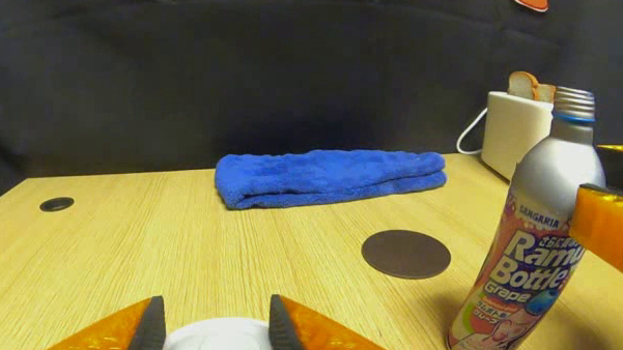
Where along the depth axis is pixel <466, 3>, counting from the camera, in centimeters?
I'd estimate 52.3 centimeters.
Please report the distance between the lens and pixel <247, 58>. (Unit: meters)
0.487 meters.
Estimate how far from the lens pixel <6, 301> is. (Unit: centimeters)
It's roughly 18.1 centimeters from the lens.
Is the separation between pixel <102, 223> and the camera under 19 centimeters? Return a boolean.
false
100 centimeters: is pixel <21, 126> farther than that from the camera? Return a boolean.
false
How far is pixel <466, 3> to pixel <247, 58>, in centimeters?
Around 46.0 centimeters, point to point.
